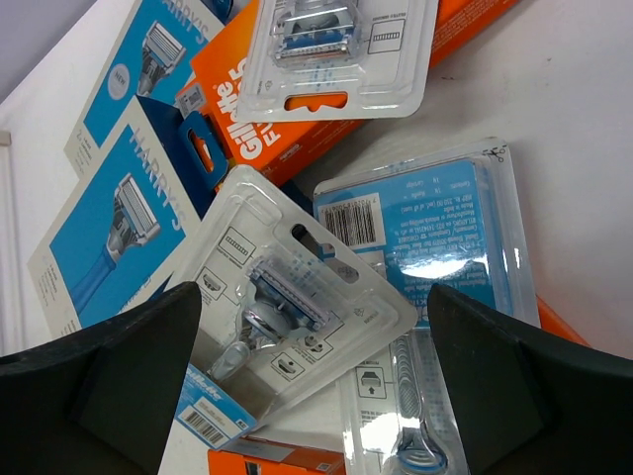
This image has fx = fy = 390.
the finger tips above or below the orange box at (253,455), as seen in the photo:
above
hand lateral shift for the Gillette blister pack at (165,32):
0.106 metres to the left
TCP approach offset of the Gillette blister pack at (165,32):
0.214 metres
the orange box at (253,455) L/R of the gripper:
left
